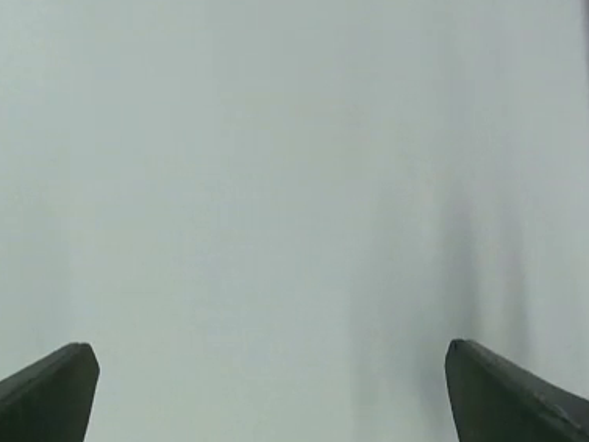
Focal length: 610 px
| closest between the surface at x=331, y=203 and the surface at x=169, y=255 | The surface at x=169, y=255 |
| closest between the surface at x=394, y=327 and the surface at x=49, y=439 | The surface at x=49, y=439 |
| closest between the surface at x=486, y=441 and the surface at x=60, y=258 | The surface at x=486, y=441 |
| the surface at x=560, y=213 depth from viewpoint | 71.0 centimeters |
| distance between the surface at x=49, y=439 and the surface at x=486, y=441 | 8.8 centimeters |
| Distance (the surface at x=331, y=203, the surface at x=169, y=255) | 14.1 centimeters |
